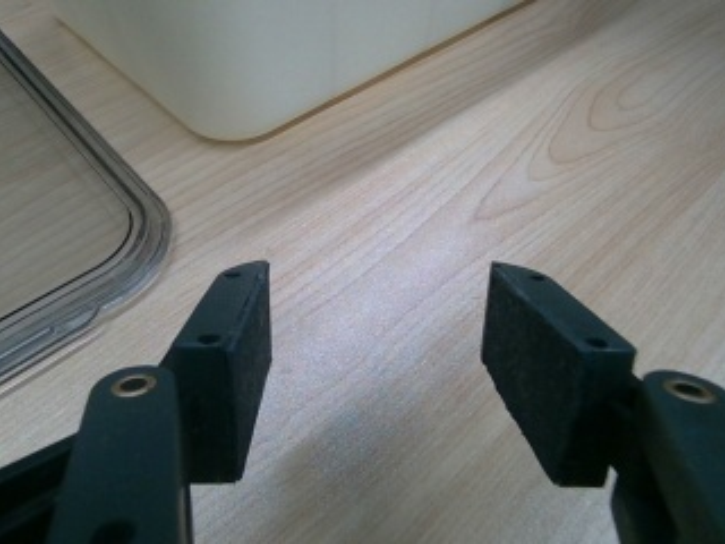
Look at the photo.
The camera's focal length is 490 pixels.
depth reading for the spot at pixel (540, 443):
82 millimeters.
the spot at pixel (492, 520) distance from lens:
113 millimeters.
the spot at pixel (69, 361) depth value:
133 millimeters.
